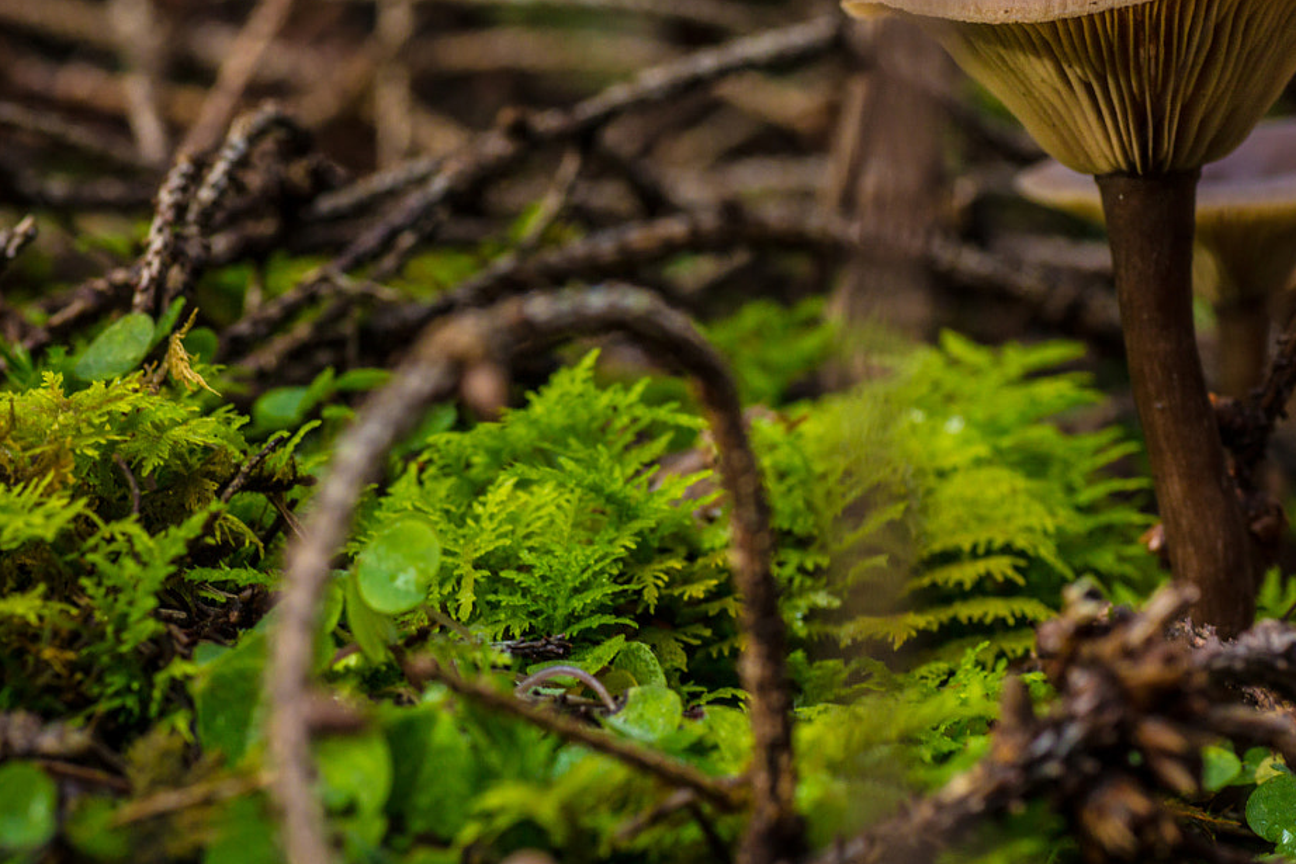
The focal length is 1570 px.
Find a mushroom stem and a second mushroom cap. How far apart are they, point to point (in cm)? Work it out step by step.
Mushroom stem: pixel (1177, 389), depth ~ 11.4 cm
Second mushroom cap: pixel (1265, 193), depth ~ 12.6 cm
Gap across the image ~ 1.9 cm
Depth gap = 12.6 - 11.4 = 1.2 cm
Total distance = sqrt(gap across the image**2 + depth gap**2) = sqrt(1.9**2 + 1.2**2) = 2.2 cm
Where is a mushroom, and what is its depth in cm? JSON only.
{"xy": [1149, 136], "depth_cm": 11.0}
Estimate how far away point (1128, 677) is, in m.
0.081
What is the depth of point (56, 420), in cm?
10.6
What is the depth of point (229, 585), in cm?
10.4
